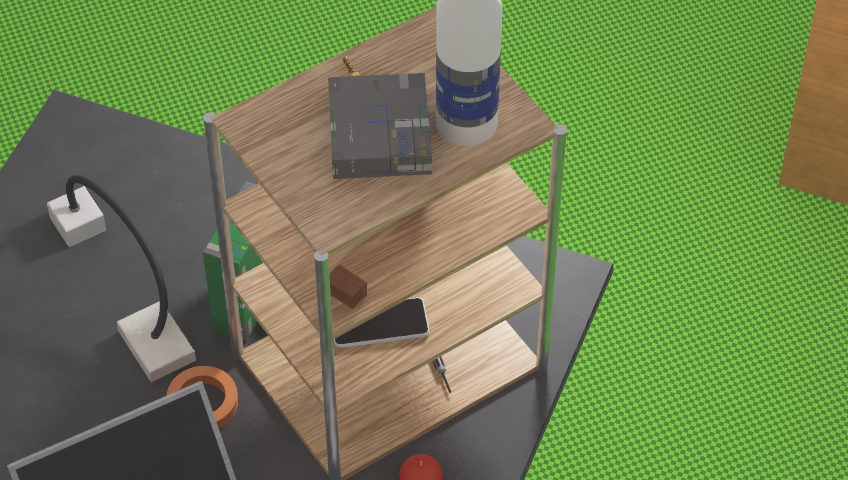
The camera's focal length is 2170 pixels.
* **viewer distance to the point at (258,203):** 3.24 m
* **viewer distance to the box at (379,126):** 3.02 m
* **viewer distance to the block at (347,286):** 3.11 m
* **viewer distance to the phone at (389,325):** 3.34 m
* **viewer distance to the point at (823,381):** 4.56 m
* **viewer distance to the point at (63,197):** 3.70 m
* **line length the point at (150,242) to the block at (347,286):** 0.69 m
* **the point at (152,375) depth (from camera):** 3.52 m
